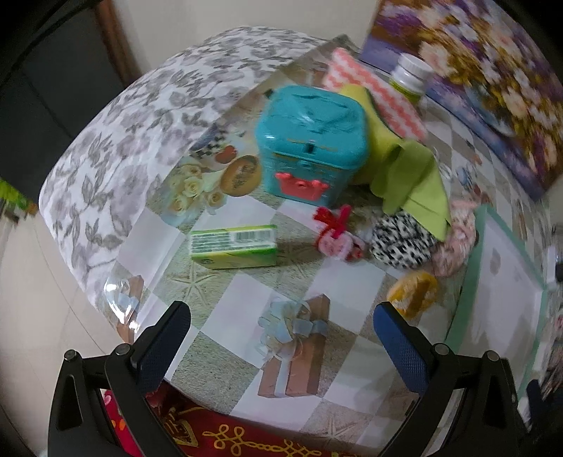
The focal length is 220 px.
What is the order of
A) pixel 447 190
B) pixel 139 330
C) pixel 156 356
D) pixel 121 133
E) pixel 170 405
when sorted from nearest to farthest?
pixel 156 356, pixel 170 405, pixel 139 330, pixel 447 190, pixel 121 133

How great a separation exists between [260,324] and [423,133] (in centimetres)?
27.5

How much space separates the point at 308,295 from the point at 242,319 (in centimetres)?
6.2

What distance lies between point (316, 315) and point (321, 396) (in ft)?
0.247

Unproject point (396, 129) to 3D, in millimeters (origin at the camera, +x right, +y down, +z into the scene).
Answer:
(132, -128, 198)

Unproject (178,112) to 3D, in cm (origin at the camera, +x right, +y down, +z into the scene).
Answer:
(-17.1, -21.7, 28.8)

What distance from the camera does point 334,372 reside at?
0.520 ft

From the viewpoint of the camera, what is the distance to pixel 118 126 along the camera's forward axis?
0.957 ft

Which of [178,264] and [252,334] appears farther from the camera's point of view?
[178,264]

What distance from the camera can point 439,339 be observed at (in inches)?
6.50

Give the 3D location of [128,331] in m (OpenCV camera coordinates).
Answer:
(-0.159, 0.095, 0.170)

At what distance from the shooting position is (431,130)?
27.8 centimetres

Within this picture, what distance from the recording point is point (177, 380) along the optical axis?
0.153m

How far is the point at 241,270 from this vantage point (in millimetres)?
195

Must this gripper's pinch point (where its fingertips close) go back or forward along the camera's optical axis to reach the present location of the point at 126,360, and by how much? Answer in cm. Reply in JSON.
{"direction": "back", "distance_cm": 7.7}

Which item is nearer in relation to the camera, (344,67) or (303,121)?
(303,121)

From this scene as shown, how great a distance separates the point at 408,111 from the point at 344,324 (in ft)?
0.788

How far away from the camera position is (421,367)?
0.056 m

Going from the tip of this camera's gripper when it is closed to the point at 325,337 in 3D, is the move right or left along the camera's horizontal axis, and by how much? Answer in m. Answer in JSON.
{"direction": "right", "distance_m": 0.039}

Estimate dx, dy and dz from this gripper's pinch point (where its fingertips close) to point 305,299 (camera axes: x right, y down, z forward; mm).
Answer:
(23, 17, 55)

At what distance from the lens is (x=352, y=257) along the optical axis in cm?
20.0

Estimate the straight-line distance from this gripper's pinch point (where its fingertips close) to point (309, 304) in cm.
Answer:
6.3

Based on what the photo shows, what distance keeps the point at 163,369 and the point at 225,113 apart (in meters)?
0.328

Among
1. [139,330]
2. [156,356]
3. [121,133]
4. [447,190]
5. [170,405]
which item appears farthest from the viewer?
[121,133]

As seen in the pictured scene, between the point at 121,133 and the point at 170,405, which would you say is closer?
the point at 170,405

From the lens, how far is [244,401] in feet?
0.481

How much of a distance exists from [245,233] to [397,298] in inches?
5.46
